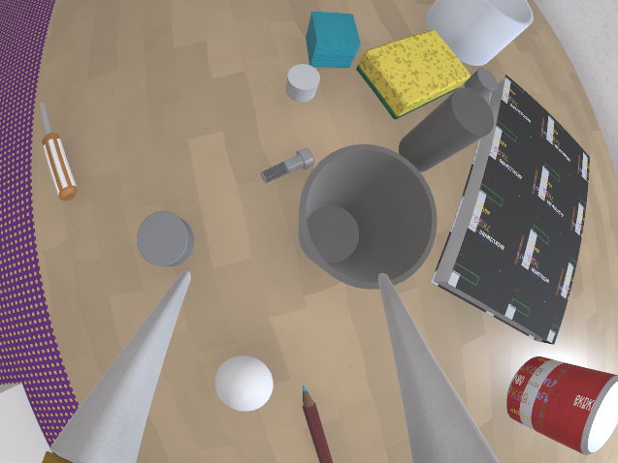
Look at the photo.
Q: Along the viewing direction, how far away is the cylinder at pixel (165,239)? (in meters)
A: 0.193 m
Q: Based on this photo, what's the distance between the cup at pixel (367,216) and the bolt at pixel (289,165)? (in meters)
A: 0.066 m
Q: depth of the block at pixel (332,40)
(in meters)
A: 0.213 m
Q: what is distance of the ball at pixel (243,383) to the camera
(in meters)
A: 0.174 m
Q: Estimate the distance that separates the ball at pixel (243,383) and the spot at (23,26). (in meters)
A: 2.028 m
